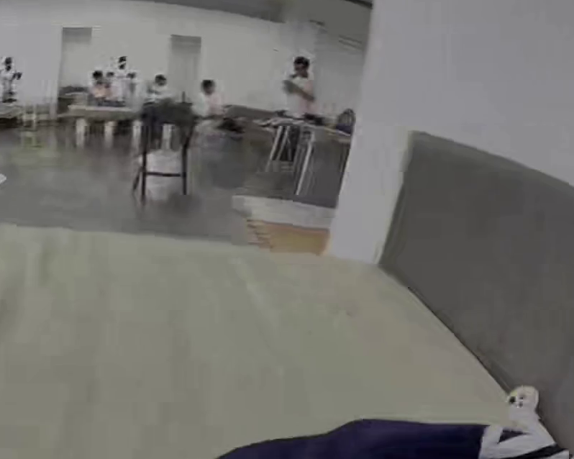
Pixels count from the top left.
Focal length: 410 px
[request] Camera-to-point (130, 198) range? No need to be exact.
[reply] Depth: 2.66 metres.
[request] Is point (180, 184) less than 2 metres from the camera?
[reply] no
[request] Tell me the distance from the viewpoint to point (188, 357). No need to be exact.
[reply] Maybe 0.49 metres.
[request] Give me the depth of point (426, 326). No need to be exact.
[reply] The depth is 0.80 metres.
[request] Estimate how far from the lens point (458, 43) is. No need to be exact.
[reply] About 1.10 metres from the camera.
